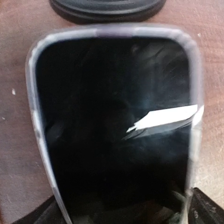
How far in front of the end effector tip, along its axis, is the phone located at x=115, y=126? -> 2.2cm
